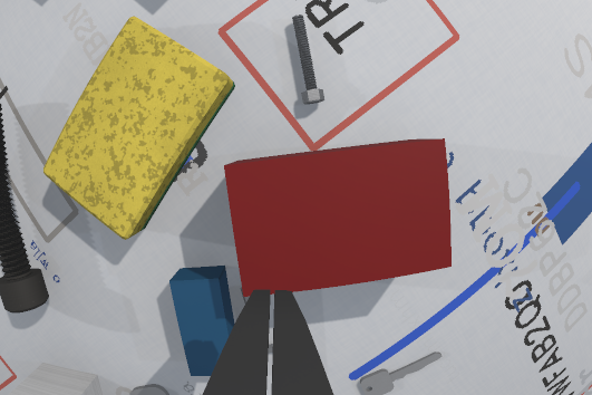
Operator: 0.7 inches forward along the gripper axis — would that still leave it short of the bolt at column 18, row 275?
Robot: yes
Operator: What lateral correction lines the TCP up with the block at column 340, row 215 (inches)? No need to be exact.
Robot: Close to 1 inch right.
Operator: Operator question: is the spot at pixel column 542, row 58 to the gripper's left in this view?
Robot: no
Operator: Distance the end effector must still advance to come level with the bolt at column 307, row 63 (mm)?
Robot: About 87 millimetres along the axis.
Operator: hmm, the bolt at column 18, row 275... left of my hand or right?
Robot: Left.
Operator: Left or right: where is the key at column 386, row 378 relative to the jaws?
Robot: right
